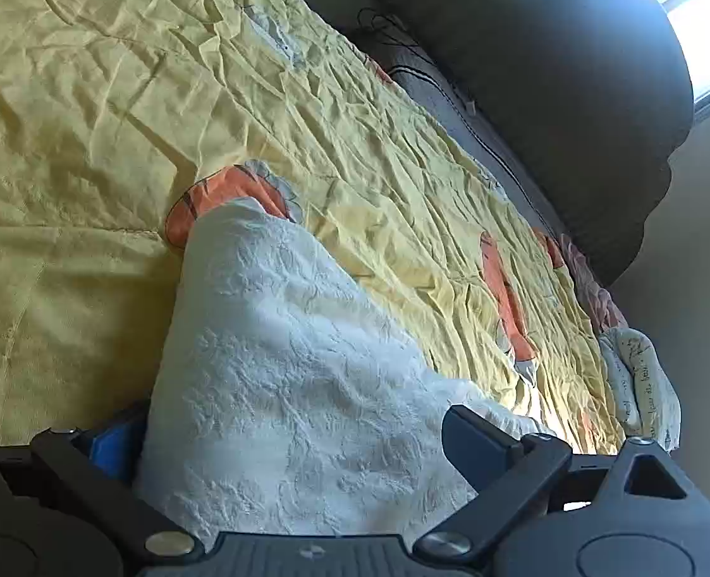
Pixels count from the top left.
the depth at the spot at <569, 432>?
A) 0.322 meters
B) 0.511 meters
B) 0.511 meters
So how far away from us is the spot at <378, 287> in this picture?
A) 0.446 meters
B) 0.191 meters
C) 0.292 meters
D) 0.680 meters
C) 0.292 meters
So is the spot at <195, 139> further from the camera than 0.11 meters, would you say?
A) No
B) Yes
B) Yes
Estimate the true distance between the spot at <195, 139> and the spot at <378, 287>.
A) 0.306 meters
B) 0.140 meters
B) 0.140 meters
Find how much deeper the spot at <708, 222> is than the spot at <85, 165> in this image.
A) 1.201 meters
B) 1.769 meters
B) 1.769 meters
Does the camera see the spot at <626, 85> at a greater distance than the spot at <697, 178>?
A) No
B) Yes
A) No
